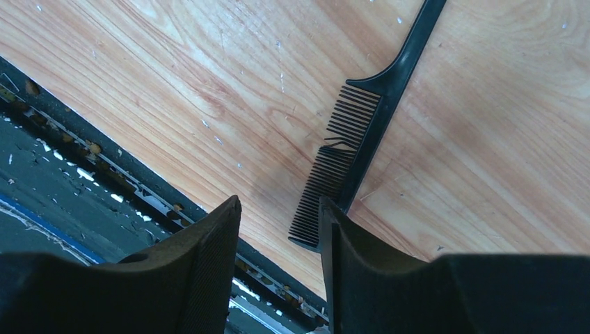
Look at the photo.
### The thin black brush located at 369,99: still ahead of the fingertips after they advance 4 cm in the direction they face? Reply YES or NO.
NO

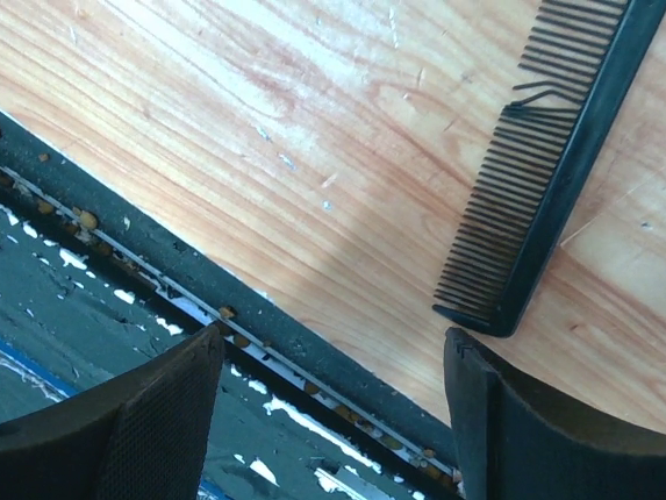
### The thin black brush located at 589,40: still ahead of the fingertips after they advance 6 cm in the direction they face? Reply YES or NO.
NO

